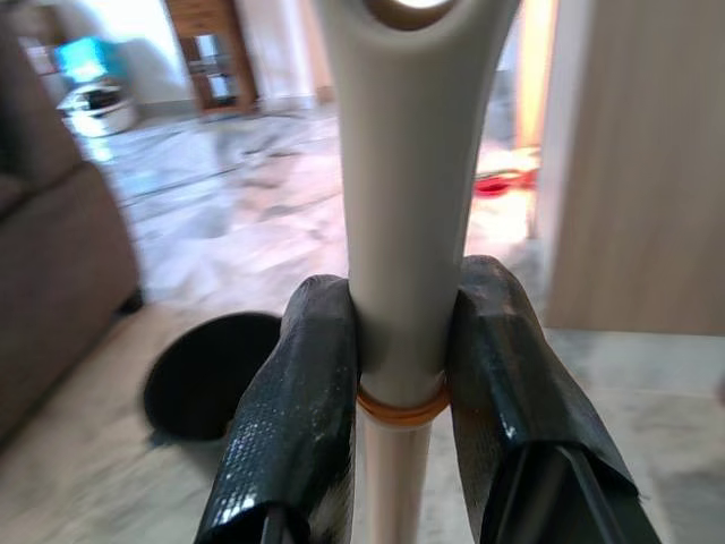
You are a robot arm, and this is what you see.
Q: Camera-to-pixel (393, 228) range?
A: 0.070 meters
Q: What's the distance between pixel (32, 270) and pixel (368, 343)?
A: 1.061 meters
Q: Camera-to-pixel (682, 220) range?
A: 0.831 meters
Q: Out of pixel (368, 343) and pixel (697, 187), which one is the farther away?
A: pixel (697, 187)
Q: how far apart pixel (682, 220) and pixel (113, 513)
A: 1.168 meters
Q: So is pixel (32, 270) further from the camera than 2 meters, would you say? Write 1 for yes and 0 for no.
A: 0
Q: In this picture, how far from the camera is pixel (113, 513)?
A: 0.846 meters
